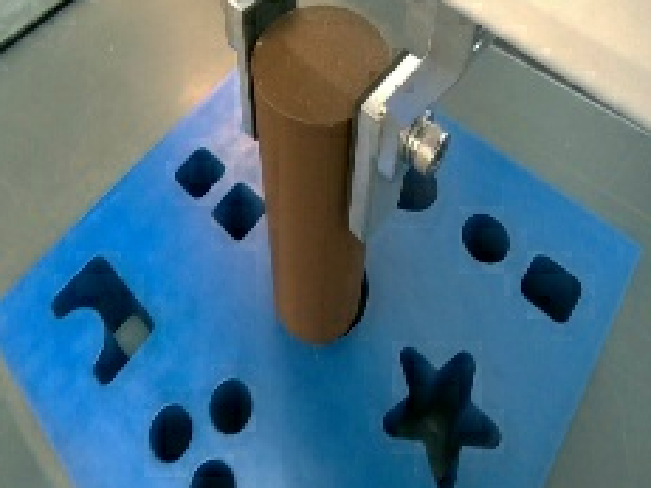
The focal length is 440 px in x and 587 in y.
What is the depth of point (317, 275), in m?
0.155
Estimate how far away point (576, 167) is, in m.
0.293
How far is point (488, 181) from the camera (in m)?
0.229
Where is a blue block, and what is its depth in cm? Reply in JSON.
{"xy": [348, 441], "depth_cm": 17.8}
